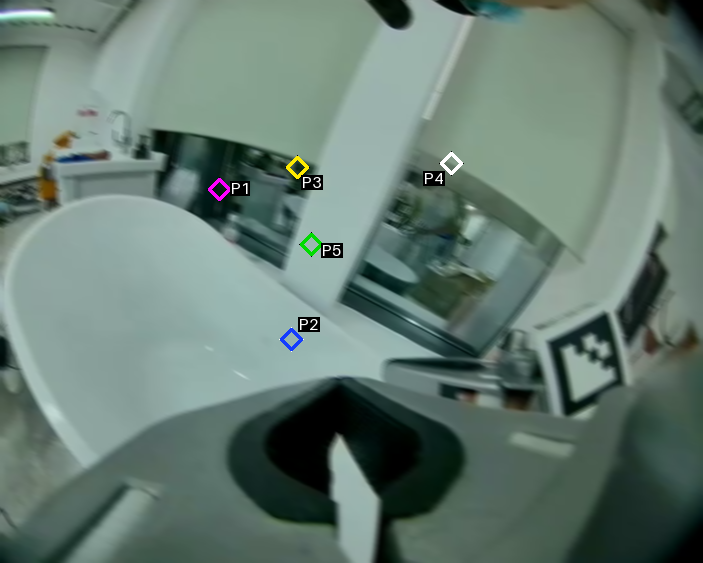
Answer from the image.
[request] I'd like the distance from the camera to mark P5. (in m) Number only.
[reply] 0.603
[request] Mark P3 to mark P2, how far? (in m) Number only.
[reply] 0.902
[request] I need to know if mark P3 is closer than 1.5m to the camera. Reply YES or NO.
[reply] YES
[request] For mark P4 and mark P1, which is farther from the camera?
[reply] mark P1
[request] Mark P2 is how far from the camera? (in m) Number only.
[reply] 0.633
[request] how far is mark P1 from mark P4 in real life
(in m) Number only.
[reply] 1.219
